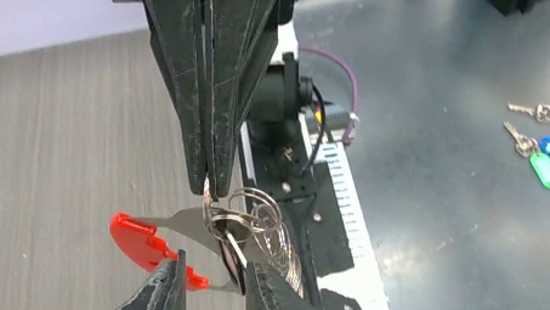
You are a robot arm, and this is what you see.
### how much further forward from the gripper tips to the red strip at [136, 236]
[m] Return JSON.
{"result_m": 0.053}

### Say whether the arm needs to shift left or right to align with the red strip at [136, 236]. Return JSON.
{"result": "left"}

